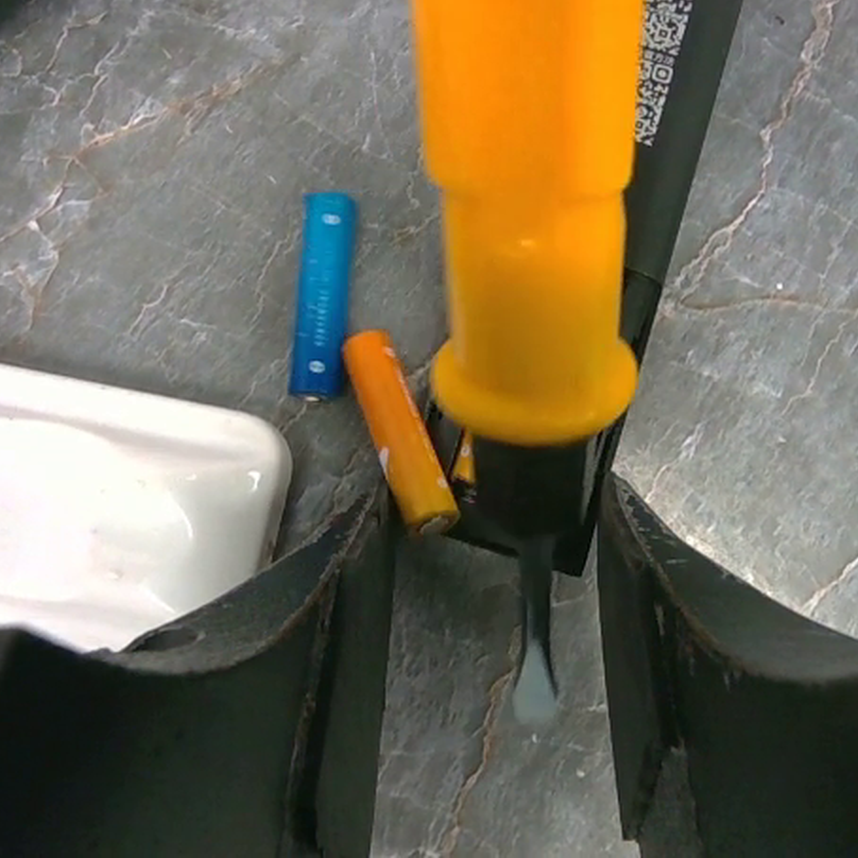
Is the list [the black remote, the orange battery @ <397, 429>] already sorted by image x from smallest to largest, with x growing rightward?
No.

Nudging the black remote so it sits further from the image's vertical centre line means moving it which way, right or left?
Right.

